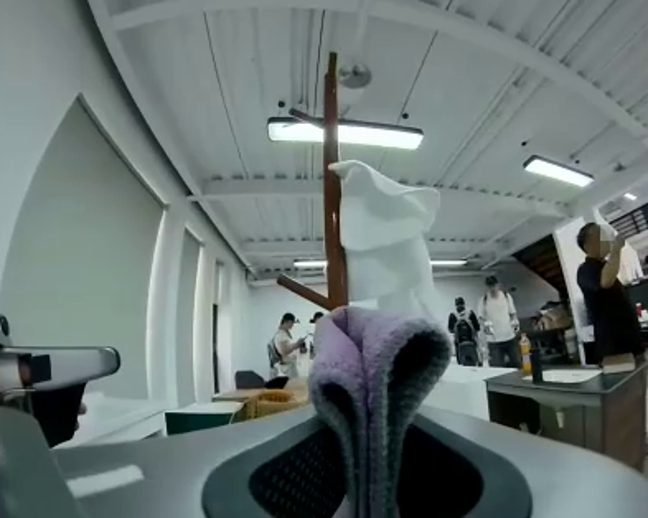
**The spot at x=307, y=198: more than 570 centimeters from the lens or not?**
No.

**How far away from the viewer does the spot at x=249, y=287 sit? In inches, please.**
189.8 inches.

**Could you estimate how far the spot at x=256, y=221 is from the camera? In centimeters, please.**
367.4 centimeters.

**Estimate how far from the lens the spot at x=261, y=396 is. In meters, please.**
2.706 meters.

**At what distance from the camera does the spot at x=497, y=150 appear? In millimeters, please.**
2163 millimeters.

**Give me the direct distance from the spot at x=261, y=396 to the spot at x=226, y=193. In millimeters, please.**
2312 millimeters.

